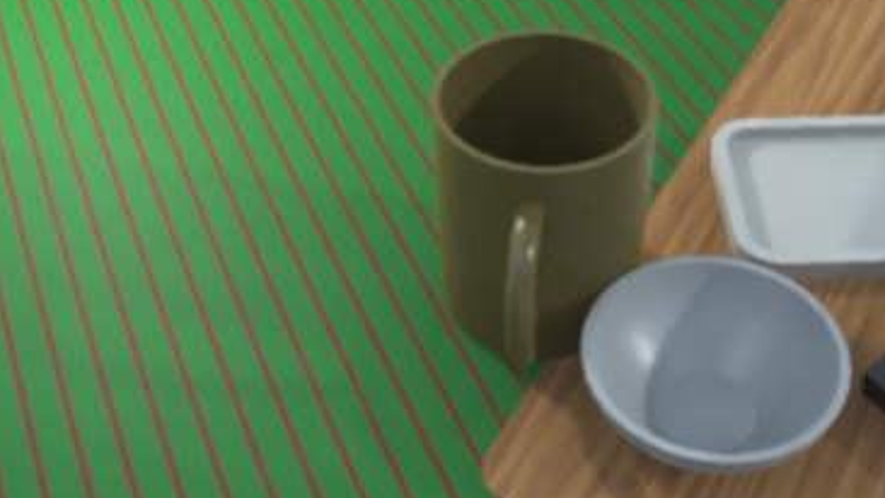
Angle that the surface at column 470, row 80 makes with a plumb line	0 deg
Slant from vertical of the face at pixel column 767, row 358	46 deg
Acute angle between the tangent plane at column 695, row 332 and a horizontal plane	44 deg
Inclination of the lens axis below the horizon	45 deg
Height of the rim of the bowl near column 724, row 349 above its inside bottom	35 millimeters
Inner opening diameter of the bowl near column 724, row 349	93 millimeters
